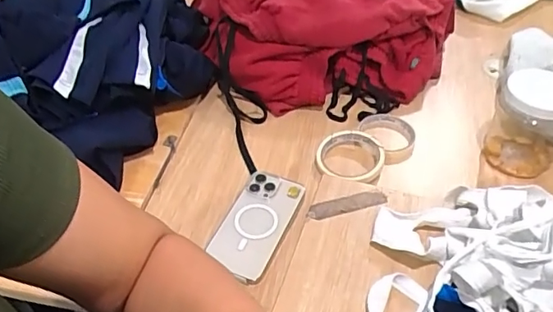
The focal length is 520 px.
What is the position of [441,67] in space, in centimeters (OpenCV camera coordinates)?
(29.3, -15.6, 91.9)

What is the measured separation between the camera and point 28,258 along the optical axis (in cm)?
30.0

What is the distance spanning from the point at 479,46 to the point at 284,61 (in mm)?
409

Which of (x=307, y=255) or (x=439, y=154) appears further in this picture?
(x=439, y=154)

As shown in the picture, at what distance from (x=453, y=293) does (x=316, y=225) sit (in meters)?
0.172

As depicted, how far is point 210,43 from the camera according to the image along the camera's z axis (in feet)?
2.866

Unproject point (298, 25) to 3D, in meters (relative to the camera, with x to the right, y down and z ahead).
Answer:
(0.033, -0.197, 0.786)

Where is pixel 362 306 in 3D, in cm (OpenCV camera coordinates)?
(9.0, 15.7, 54.2)

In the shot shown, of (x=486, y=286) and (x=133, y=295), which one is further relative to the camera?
(x=486, y=286)

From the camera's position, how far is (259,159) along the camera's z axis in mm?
770

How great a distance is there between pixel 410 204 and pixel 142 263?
0.395m

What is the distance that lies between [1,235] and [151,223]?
118 mm

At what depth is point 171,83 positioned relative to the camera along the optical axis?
75.4cm

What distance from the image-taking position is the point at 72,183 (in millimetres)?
317

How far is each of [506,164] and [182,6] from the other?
1.871 feet

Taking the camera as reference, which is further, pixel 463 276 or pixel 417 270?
pixel 417 270

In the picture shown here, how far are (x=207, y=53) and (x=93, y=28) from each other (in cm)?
18.8

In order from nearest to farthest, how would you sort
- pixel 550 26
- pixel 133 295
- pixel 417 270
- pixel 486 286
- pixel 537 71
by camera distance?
pixel 133 295, pixel 486 286, pixel 417 270, pixel 537 71, pixel 550 26

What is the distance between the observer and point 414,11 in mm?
827

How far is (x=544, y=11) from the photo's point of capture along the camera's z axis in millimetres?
1043

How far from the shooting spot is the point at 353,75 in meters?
0.845

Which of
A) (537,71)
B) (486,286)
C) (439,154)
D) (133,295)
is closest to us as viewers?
(133,295)

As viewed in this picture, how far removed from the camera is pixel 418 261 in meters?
0.577
